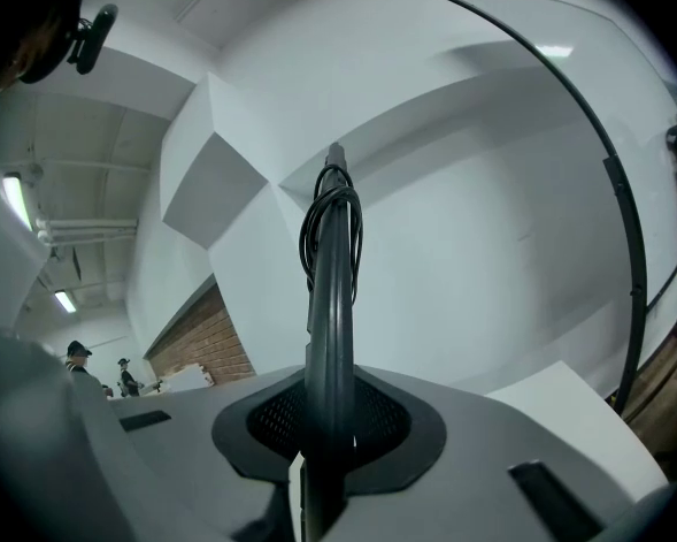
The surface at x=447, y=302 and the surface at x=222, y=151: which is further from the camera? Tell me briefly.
The more distant is the surface at x=447, y=302.
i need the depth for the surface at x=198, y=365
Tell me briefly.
Depth: 42 inches.
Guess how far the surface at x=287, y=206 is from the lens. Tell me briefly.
The surface at x=287, y=206 sits about 18 inches away.
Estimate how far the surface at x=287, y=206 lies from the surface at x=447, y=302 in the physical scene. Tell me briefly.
It comes to 21 inches.
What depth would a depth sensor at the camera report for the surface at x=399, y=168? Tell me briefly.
Around 18 inches.
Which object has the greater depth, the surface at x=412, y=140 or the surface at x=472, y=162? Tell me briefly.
The surface at x=412, y=140 is deeper.
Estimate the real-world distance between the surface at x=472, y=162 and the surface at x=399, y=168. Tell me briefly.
I'd say 9 inches.
